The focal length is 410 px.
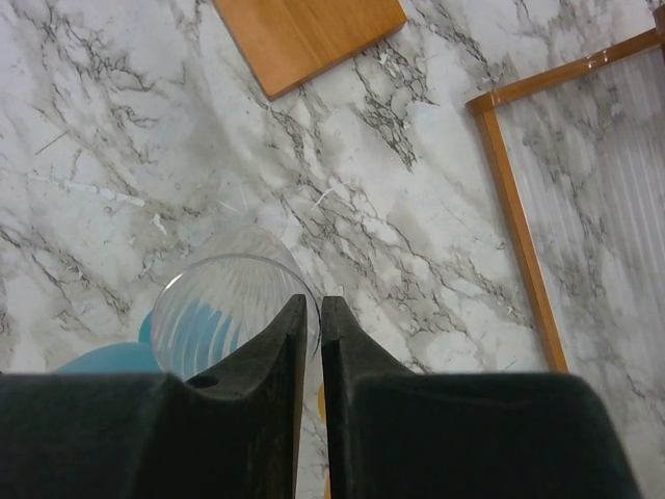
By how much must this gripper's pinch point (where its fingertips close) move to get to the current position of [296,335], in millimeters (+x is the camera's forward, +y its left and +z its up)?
(-45, 3, -3)

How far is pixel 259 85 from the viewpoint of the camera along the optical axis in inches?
12.50

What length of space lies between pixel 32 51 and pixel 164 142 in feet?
0.379

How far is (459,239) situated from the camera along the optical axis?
349mm

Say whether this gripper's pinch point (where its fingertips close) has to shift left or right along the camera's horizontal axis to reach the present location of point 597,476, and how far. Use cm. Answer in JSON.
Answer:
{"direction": "right", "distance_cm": 2.6}

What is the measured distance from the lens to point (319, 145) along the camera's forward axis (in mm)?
330

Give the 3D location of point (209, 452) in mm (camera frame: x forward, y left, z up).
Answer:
(42, 13, -21)

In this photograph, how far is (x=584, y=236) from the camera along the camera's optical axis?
35.7 cm

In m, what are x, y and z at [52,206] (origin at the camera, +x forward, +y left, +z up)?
(0.320, 0.223, 0.036)

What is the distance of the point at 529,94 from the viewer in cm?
30.4

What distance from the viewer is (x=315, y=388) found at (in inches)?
13.97

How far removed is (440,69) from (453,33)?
0.098 feet

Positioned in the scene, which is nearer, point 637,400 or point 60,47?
point 60,47

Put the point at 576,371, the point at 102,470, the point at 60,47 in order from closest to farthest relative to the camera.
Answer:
the point at 102,470, the point at 60,47, the point at 576,371

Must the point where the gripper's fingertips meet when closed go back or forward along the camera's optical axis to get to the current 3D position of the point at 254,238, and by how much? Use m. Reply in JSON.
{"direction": "forward", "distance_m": 0.180}

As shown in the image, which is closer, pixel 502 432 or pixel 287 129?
pixel 502 432

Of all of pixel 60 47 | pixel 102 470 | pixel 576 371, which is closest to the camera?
pixel 102 470

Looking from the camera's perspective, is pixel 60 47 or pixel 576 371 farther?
pixel 576 371

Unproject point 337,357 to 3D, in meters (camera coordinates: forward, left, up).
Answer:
(0.089, -0.001, -0.023)

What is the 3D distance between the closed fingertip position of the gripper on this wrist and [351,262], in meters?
0.196

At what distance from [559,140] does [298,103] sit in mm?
222

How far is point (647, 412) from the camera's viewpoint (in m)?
0.383

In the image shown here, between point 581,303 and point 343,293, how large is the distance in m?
0.215

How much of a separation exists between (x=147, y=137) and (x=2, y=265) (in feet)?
0.507

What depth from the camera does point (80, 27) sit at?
306 millimetres

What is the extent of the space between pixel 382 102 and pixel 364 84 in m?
0.020

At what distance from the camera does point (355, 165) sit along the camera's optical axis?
0.335 m
